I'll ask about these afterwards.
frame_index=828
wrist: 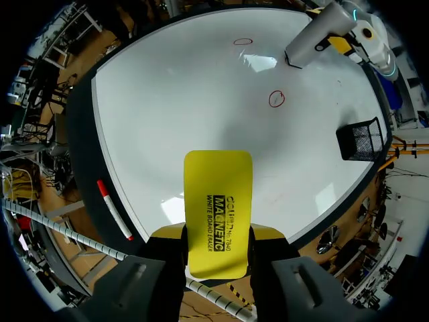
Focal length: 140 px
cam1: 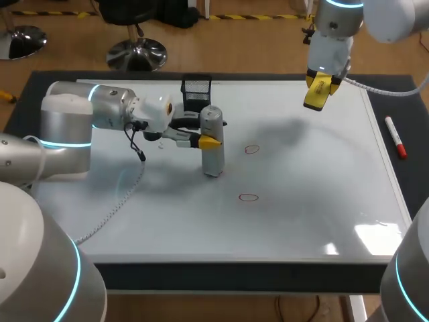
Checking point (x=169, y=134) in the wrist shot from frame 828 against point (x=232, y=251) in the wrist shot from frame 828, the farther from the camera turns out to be point (x=169, y=134) in the wrist shot from frame 828.
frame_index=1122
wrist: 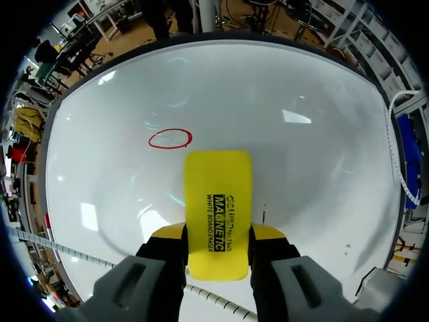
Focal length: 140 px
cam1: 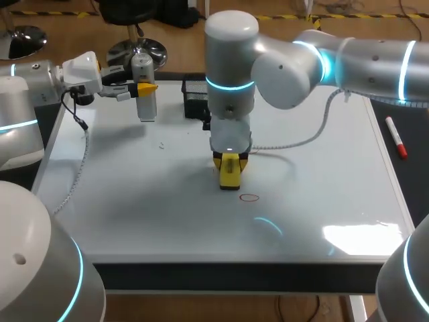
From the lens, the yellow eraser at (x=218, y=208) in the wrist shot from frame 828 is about 8.7 centimetres away.
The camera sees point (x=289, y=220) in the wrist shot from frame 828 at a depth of 23.4 centimetres.
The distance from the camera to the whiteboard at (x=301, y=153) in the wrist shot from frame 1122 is 12.6 centimetres.
